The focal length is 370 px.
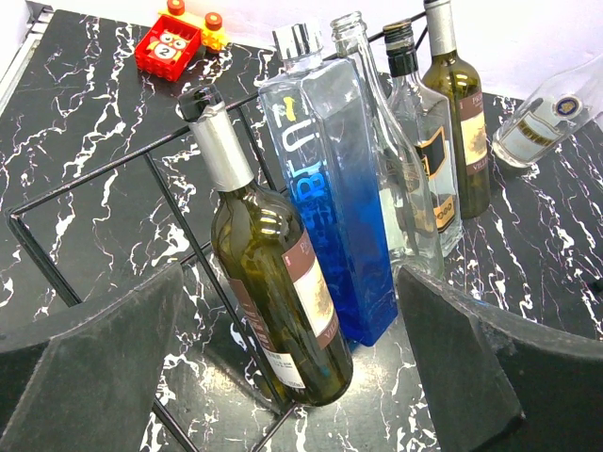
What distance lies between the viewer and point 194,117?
0.235 meters

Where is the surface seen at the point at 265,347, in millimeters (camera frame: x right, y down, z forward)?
(-25, 101, 312)

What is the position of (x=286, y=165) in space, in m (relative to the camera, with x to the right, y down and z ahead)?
(-0.006, -0.053, 0.305)

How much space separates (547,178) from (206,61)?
2.118ft

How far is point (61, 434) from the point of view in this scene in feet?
0.246

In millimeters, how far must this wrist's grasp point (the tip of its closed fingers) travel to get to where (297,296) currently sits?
136

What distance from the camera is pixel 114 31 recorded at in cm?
60.0

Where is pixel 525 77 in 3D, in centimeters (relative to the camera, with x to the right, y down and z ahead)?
(48.5, -31.9, 76.7)

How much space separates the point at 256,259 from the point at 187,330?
17.3 centimetres

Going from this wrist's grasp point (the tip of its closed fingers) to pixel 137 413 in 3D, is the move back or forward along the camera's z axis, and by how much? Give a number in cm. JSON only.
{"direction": "back", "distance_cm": 4.1}

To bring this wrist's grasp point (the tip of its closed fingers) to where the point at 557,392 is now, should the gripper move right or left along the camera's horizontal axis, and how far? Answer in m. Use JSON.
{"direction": "right", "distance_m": 0.046}

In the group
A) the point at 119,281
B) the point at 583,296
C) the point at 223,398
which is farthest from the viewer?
the point at 583,296

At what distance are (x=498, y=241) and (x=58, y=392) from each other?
60.5 centimetres

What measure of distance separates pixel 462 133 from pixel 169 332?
43.8 centimetres

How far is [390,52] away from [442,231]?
0.215 m

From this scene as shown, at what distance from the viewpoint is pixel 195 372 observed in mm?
367

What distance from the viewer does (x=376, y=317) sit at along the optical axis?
0.381 meters

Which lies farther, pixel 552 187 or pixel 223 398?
pixel 552 187

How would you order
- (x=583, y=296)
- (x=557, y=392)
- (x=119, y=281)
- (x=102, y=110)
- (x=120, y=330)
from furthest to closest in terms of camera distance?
(x=583, y=296) > (x=102, y=110) > (x=119, y=281) > (x=120, y=330) > (x=557, y=392)

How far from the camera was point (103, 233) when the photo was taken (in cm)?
41.9

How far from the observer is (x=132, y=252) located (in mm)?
415

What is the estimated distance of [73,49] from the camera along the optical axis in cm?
55.8

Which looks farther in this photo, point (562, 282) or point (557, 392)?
point (562, 282)

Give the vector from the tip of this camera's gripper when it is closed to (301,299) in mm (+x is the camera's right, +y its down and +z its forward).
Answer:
(8, 36, 135)

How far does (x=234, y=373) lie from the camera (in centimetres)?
37.6

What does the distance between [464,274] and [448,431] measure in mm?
452

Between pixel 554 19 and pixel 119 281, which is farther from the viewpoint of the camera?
pixel 554 19
